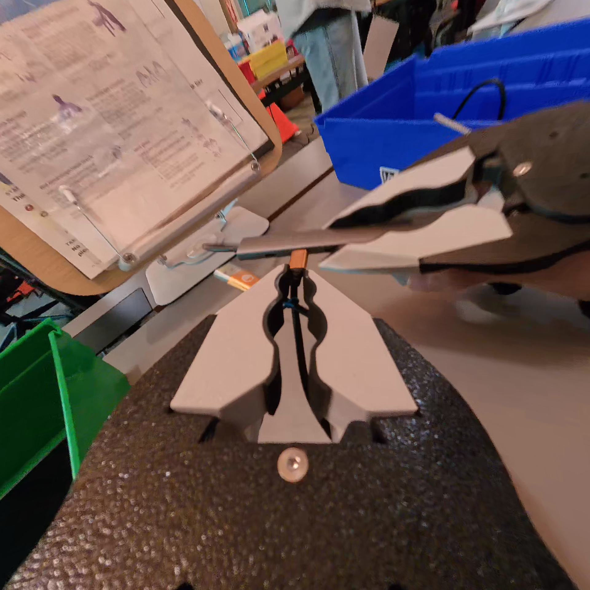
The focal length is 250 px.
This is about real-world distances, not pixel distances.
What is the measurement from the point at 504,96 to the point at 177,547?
396 mm

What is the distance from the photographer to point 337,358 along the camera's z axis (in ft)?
0.258

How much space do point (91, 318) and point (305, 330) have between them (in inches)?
16.19

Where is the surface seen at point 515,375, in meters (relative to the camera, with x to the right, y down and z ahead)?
(0.152, 0.056, 0.170)

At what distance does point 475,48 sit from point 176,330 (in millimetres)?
551

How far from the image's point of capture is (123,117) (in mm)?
278

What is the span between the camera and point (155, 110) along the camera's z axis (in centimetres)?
29.0

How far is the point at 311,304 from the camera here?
103 millimetres

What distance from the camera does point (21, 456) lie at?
268mm

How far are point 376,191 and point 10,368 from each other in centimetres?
37.2

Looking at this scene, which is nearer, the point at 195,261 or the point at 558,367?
the point at 558,367

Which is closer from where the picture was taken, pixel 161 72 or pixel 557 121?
pixel 557 121

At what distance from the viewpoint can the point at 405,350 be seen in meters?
0.082

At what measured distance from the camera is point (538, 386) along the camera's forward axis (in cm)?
16.2

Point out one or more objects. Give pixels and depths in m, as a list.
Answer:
- orange usb-c plug [298,258]: 0.158 m

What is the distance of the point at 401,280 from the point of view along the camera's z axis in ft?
0.572

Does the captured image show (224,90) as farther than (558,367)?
Yes

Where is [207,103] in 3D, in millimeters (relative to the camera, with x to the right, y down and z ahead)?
(-111, -242, 313)
